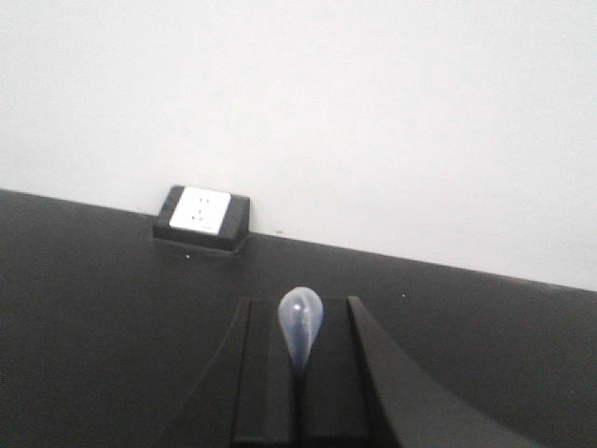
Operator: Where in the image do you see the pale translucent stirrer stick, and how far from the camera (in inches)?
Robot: (300, 328), 4.2 inches
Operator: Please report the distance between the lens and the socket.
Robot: 31.0 inches
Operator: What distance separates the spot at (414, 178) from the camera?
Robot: 29.8 inches
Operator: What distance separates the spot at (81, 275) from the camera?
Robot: 25.5 inches
